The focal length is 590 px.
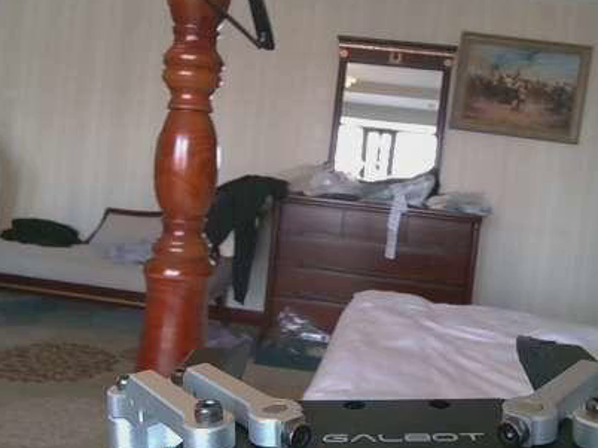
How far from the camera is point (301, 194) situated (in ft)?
11.086

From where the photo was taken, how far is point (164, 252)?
0.746m

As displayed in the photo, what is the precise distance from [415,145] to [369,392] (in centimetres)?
287.4

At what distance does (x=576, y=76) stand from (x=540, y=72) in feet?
0.734

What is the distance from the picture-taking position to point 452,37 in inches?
143.36

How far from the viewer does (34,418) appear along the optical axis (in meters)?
2.211

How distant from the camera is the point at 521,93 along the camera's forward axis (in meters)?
3.578

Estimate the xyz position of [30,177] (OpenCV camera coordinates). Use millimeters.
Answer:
(-1818, -316, 4156)

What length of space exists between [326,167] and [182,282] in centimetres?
273.3

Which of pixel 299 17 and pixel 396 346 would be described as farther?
pixel 299 17

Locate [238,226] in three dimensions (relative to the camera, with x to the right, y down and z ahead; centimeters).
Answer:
(-30.1, 1.4, 303.3)

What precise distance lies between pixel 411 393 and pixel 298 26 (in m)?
3.240

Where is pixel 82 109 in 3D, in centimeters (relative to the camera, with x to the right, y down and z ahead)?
(-144.8, -77.3, 407.3)

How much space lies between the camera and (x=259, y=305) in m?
3.599

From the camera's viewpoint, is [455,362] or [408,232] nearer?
[455,362]

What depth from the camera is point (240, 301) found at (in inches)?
121.00

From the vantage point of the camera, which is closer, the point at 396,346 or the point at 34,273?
the point at 396,346

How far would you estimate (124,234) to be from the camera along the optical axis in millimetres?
3882

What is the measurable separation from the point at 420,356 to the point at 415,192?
2161 mm

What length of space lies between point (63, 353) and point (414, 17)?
280.1cm

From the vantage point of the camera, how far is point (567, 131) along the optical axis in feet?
11.617
